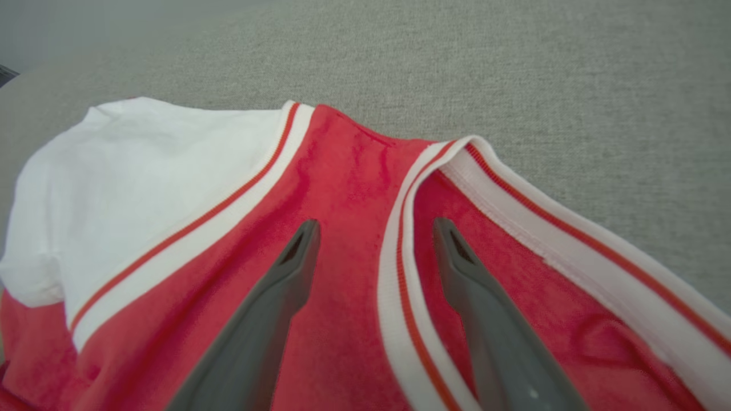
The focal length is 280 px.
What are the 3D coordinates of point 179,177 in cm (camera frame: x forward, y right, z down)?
(14.5, -9.6, -1.4)

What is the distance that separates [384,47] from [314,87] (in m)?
0.045

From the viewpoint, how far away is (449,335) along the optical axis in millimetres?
97

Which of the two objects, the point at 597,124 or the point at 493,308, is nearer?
the point at 493,308

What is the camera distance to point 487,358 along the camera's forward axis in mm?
64

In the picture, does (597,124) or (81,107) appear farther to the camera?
(81,107)

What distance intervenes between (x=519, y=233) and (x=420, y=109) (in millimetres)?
72

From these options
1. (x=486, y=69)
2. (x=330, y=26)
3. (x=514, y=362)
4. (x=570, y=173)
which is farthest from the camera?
(x=330, y=26)

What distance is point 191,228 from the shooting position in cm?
13.1

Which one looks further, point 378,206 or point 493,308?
point 378,206

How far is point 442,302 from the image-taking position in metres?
0.105

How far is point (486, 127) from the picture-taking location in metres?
0.125

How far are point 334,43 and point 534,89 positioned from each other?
0.113 m

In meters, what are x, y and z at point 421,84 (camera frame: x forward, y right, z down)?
(0.142, 0.029, -0.061)

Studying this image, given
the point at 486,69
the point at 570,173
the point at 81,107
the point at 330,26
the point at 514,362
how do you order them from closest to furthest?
the point at 514,362 → the point at 570,173 → the point at 486,69 → the point at 330,26 → the point at 81,107

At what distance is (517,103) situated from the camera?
0.414 feet

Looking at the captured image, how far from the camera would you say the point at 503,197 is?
11.2cm

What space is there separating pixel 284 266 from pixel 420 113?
0.313 feet

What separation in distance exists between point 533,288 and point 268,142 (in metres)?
0.134

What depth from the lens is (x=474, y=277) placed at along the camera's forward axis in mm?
80

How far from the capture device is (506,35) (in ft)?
0.464

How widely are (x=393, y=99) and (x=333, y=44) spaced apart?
6.0 centimetres

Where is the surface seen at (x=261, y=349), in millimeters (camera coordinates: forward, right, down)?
(64, -24, 33)
